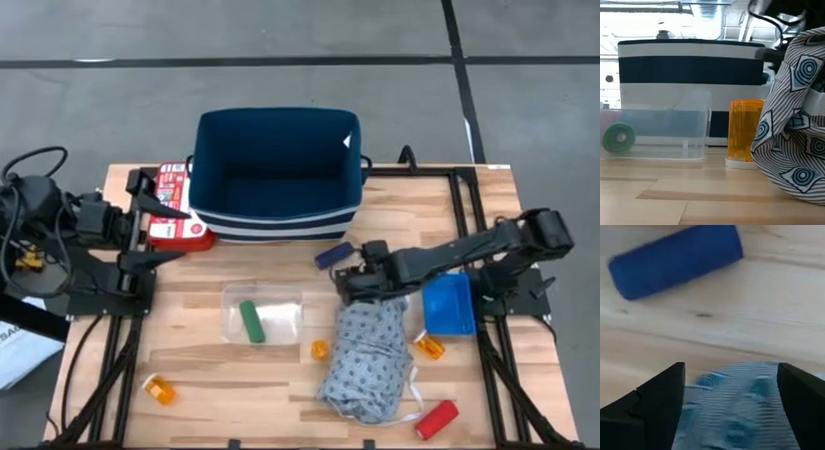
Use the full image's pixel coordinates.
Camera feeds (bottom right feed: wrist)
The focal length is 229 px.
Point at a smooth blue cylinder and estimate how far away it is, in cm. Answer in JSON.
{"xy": [676, 256], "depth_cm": 17.7}
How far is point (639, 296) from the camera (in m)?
0.19
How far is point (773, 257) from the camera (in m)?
0.20
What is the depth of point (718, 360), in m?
0.20
